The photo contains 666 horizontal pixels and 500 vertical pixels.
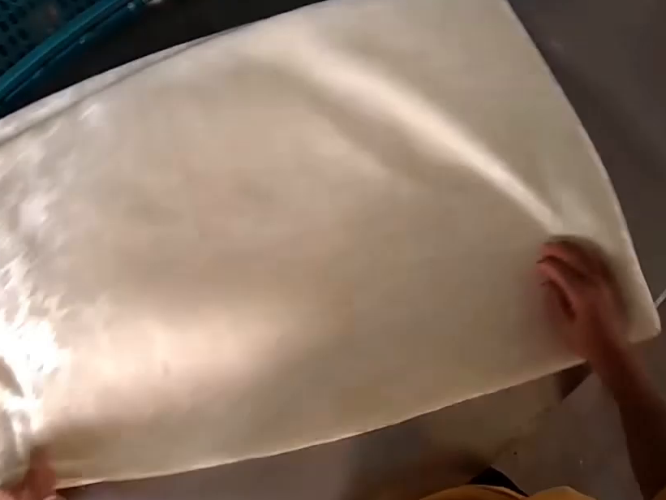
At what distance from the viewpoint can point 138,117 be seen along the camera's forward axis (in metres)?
0.601

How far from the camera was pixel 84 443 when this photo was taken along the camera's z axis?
495mm

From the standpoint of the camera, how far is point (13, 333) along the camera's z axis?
52.8cm

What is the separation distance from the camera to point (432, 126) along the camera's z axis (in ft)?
1.956

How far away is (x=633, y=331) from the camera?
47.7 cm

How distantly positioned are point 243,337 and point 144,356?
0.376ft

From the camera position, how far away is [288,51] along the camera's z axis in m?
0.630

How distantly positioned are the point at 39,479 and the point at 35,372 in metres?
0.138

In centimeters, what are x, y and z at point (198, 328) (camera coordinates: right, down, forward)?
(-14.4, 8.4, 51.9)

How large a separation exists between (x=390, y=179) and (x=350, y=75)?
5.80 inches

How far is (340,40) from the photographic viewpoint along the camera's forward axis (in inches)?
24.86

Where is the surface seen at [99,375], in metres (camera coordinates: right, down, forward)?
(-0.262, 0.141, 0.509)

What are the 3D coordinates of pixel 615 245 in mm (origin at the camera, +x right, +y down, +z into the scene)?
(338, -12, 527)

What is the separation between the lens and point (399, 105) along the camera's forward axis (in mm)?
602

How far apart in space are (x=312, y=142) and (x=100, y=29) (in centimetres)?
44.2

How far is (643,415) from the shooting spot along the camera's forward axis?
404 mm
